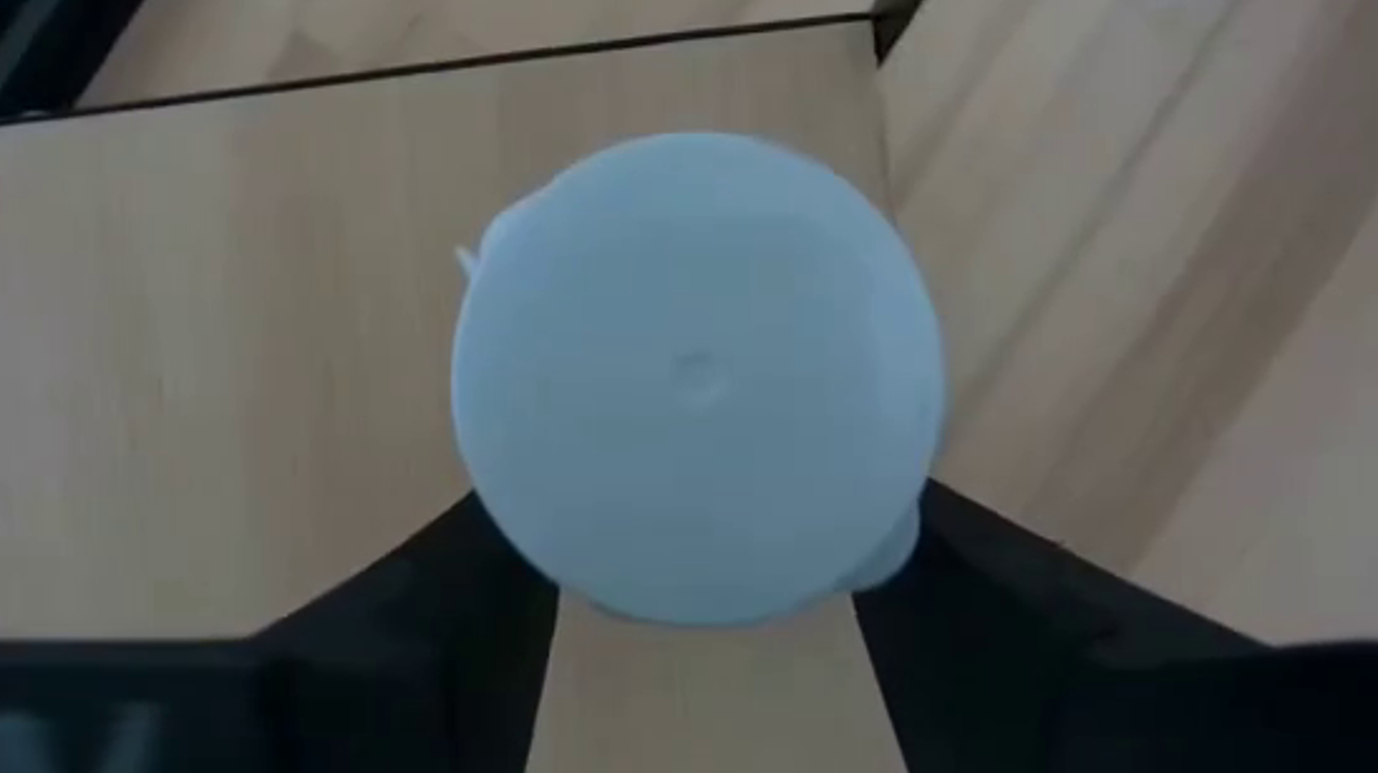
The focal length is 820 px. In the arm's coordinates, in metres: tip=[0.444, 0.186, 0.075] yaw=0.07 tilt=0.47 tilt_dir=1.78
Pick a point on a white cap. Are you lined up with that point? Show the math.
White cap: pixel (701, 373)
Where the gripper would land: (713, 494)
Offset right in the picture ≈ -0.001 m
Offset up in the picture ≈ 0.012 m
Picture right, in the arm's axes = (cos(yaw), sin(yaw)) = (cos(0.07), sin(0.07)) = (0.998, 0.070)
Picture up, in the arm's axes = (-sin(yaw), cos(yaw)) = (-0.070, 0.998)
Move = offset right × picture right + offset up × picture up = -0.001 × (0.998, 0.070) + 0.012 × (-0.070, 0.998) = (-0.002, 0.012) m
New position = tip + move = (0.444, 0.186) + (-0.002, 0.012) = (0.442, 0.198) m
Length of the move = √((-0.002)² + 0.012²) = 0.012 m
Lined up (within 0.02 m)? 0.012 < 0.02, so yes
